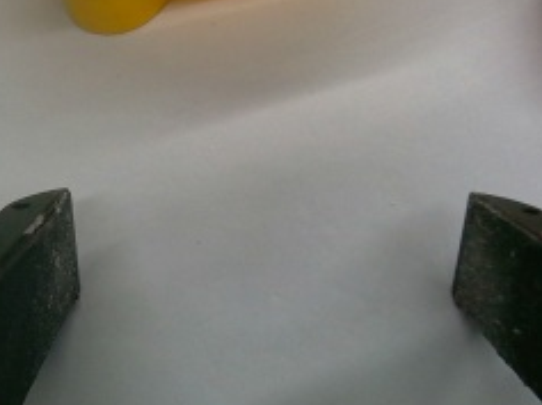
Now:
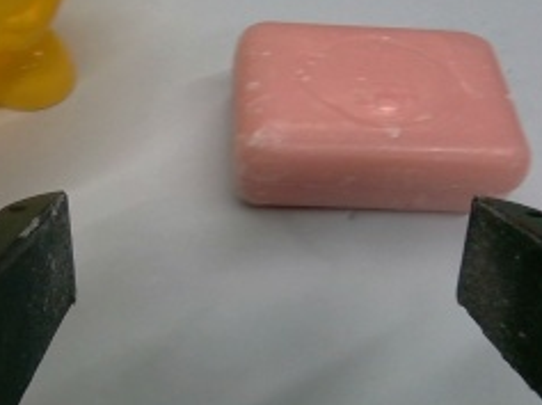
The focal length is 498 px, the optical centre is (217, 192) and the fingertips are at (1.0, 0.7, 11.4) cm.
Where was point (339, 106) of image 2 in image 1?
out of view
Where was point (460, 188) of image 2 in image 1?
out of view
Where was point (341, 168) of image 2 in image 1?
out of view
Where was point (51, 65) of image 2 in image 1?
out of view
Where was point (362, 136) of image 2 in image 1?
out of view
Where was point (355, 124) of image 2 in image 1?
out of view
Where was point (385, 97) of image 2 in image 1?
out of view
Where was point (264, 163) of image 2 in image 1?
out of view
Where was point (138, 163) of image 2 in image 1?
[450, 54]
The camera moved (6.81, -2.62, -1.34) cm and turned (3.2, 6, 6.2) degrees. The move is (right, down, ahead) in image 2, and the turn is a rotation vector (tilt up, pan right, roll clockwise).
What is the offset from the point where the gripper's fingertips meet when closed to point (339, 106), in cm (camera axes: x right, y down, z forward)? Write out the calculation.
In image 1: out of view, so can't triangulate
Estimated depth ≈ 12.9 cm
Right of the camera = (x - centre x) · depth / focal length = (339 - 217) · 12.9 / 498 = 3.2 cm
Down from the camera = (y - centre y) · depth / focal length = (106 - 192) · 12.9 / 498 = -2.2 cm
Offset = (right, down, depth) - fingertips = (3.2, -2.2, 12.9) - (1.0, 0.7, 11.4) = (2.2, -2.9, 1.5) cm
Between the fingers? no
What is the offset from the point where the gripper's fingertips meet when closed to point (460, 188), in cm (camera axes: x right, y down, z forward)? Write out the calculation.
In image 1: out of view, so can't triangulate
Estimated depth ≈ 13.3 cm
Right of the camera = (x - centre x) · depth / focal length = (460 - 217) · 13.3 / 498 = 6.5 cm
Down from the camera = (y - centre y) · depth / focal length = (188 - 192) · 13.3 / 498 = -0.1 cm
Offset = (right, down, depth) - fingertips = (6.5, -0.1, 13.3) - (1.0, 0.7, 11.4) = (5.5, -0.8, 1.9) cm
Between the fingers? no
